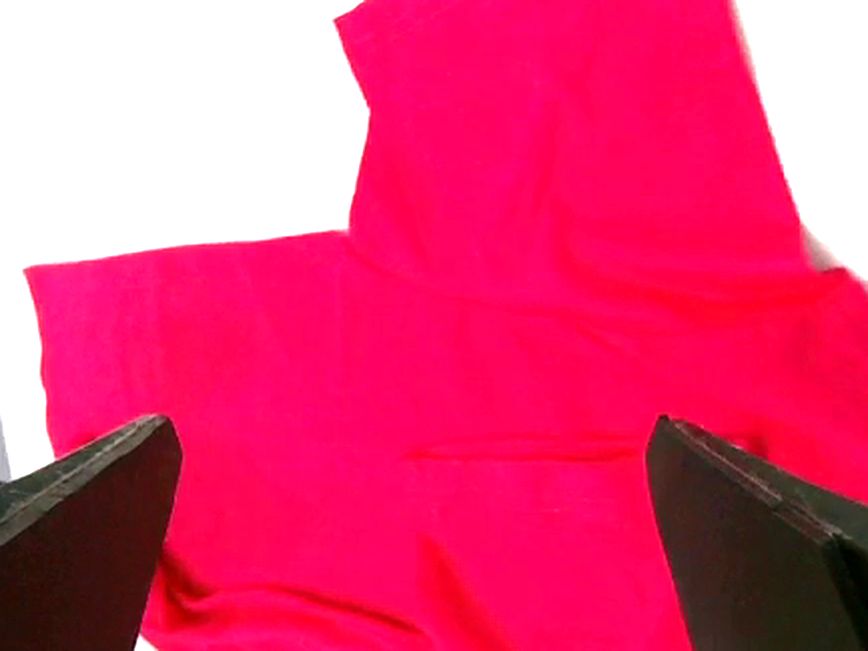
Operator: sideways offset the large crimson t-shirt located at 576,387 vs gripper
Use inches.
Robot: Right by 2.6 inches
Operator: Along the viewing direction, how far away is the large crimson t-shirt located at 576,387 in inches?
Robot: 12.2 inches
